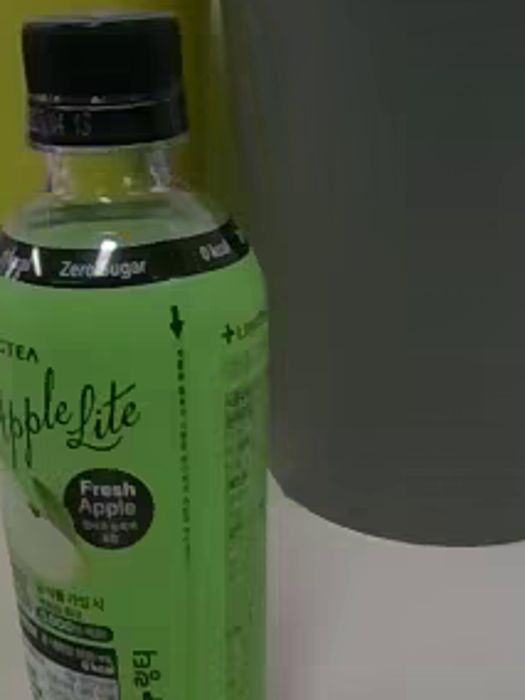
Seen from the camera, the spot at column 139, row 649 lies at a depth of two hundred eleven millimetres.
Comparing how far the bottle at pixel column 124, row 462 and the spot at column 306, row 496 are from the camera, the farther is the spot at column 306, row 496.
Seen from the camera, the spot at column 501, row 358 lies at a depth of three hundred fifty-nine millimetres.
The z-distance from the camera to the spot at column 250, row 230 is four hundred millimetres.
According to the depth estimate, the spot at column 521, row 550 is three hundred ninety-four millimetres from the camera.
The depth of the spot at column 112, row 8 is three hundred seventy-seven millimetres.
